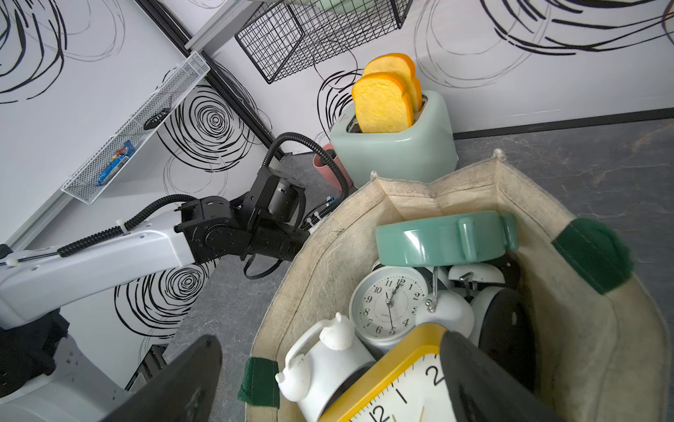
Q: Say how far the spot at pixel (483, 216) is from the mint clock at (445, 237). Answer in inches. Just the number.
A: 1.5
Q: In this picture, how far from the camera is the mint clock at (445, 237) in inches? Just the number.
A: 7.9
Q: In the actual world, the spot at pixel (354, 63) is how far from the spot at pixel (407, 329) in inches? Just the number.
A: 21.4
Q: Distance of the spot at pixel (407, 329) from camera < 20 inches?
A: yes
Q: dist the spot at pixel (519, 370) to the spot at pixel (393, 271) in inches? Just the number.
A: 5.7
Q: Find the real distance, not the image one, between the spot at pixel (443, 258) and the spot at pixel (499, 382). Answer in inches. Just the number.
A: 5.6
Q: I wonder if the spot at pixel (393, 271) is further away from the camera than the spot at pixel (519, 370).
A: yes
